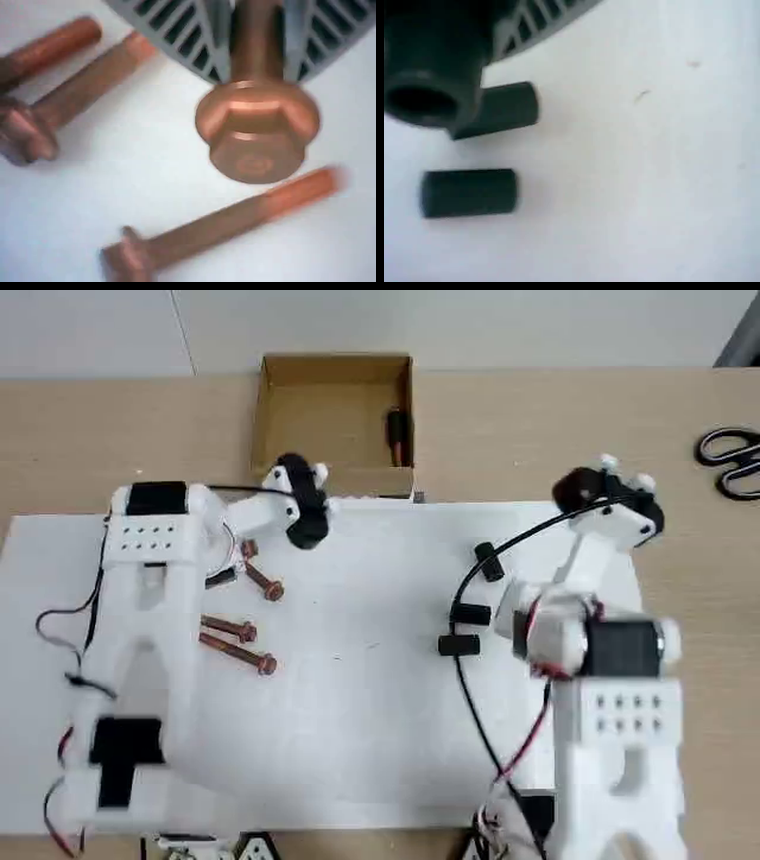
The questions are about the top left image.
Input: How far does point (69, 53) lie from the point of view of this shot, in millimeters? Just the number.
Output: 170
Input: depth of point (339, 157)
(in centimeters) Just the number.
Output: 17.8
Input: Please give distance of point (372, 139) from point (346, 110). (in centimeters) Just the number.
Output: 2.6
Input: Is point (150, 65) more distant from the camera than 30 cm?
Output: no
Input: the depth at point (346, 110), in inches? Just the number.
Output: 6.6
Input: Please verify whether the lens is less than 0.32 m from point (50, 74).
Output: yes
